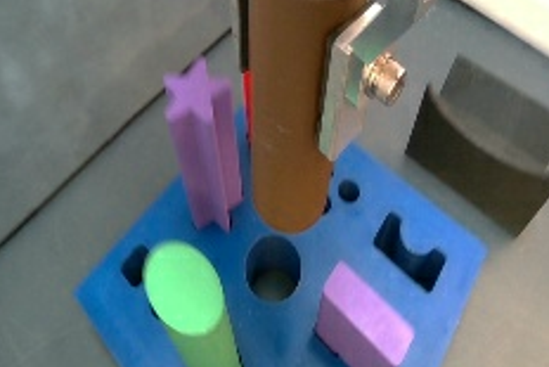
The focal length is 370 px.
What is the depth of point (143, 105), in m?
0.425
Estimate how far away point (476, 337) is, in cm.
30.6
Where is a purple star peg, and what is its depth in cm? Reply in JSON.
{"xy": [199, 140], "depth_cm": 23.9}
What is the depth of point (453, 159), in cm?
35.5
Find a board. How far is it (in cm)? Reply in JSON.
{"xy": [117, 292], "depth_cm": 27.8}
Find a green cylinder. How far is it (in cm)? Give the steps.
Location: (192, 316)
Edges: (170, 335), (225, 303)
Size in pixels = sqrt((225 - 170)**2 + (335 - 303)**2) = 64 px
Real size ~ 2.7 cm
Depth = focal length * real size / size in pixels = 370 * 2.7 / 64 = 15.6 cm
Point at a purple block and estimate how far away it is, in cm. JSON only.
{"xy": [365, 325], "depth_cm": 21.3}
